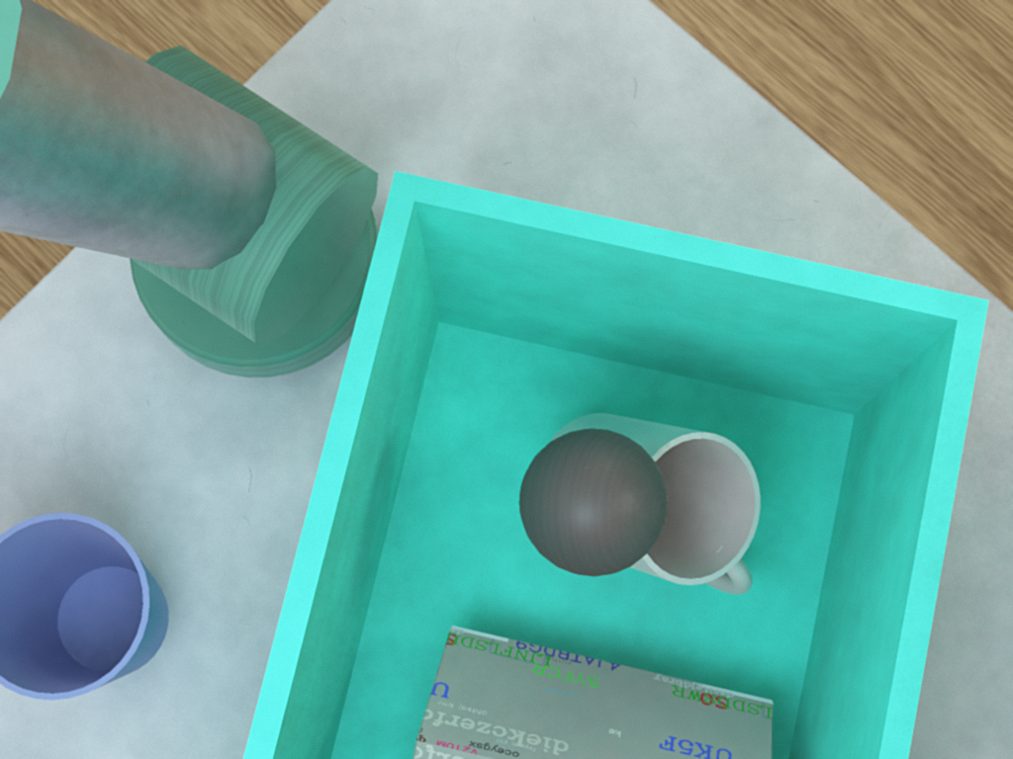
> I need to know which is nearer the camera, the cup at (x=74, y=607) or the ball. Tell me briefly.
The ball sits closer.
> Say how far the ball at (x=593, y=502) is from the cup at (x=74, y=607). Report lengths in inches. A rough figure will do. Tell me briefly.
They're about 13 inches apart.
